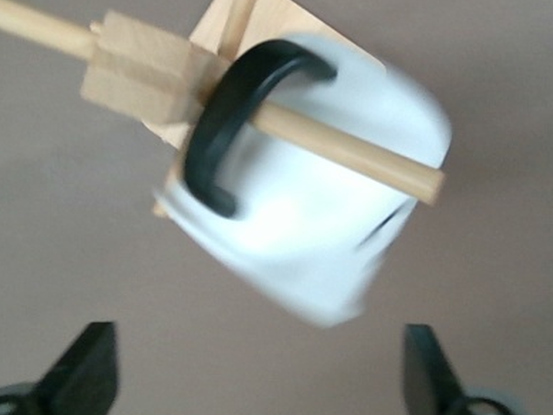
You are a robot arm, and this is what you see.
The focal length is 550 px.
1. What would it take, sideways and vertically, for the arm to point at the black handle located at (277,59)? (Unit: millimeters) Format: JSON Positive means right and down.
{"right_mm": 5, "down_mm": -90}
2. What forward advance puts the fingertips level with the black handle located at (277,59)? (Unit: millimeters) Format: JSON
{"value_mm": 13}
